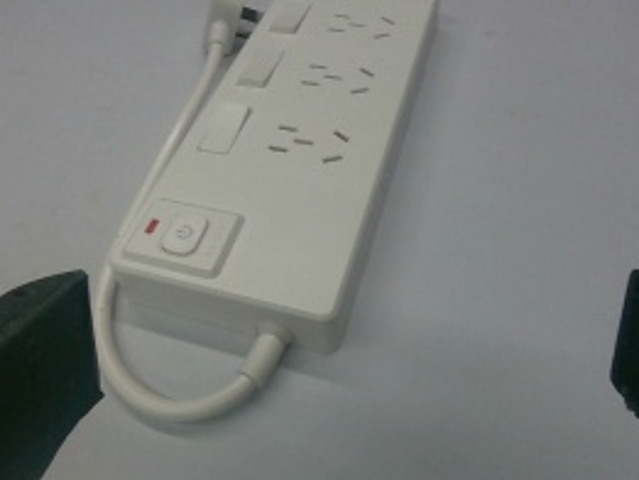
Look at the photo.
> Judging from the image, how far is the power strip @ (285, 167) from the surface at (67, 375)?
0.14 meters
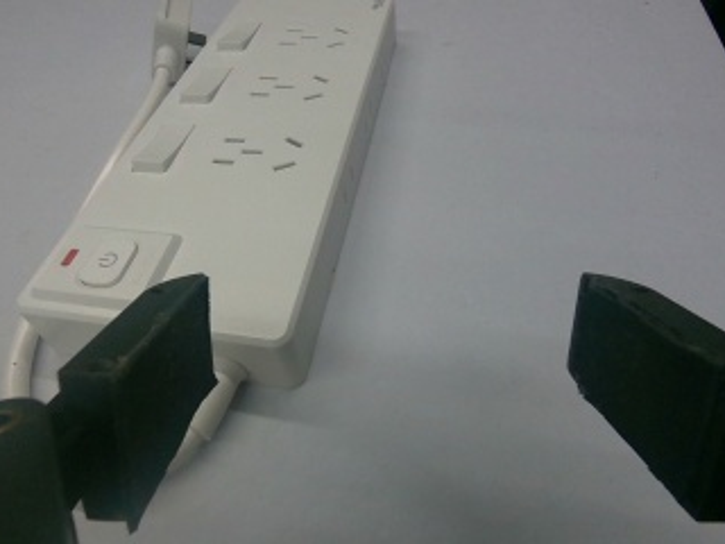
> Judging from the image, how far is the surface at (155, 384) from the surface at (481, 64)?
0.24 meters
